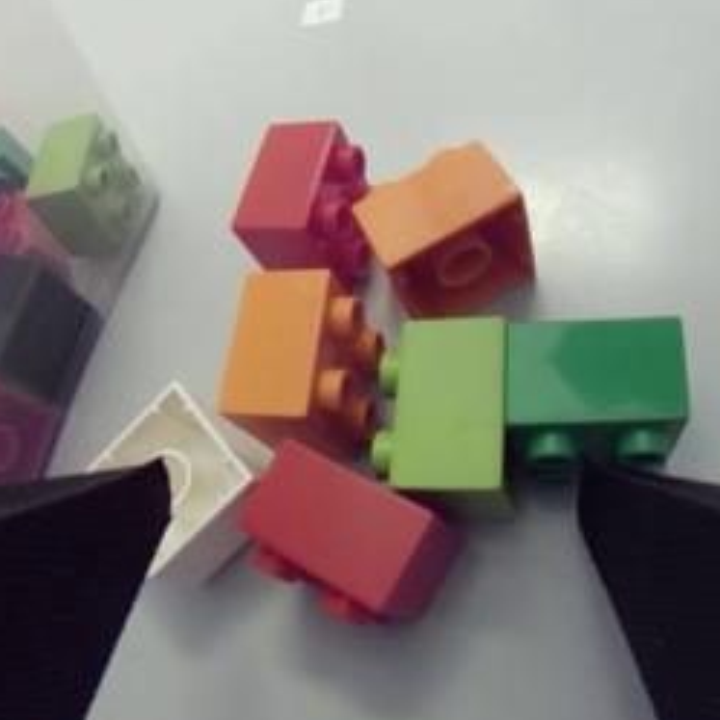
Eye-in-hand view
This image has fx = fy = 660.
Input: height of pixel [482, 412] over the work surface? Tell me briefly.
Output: It's 31 millimeters up.
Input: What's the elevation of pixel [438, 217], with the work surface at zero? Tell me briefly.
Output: Its height is 32 millimeters.
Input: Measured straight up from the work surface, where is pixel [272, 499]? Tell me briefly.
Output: It's 31 millimeters up.
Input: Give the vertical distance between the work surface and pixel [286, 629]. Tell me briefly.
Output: Its height is 0 millimeters.
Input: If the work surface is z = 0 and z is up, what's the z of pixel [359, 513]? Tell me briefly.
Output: Its height is 31 millimeters.
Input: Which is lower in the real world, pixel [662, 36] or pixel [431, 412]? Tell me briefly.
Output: Pixel [662, 36] is lower.
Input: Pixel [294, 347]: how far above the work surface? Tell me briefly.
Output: It's 31 millimeters up.
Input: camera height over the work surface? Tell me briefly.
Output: The camera is at 136 millimeters.
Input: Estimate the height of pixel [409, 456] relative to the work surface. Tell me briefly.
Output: Its height is 31 millimeters.
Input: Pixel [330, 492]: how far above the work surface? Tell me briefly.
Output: It's 31 millimeters up.
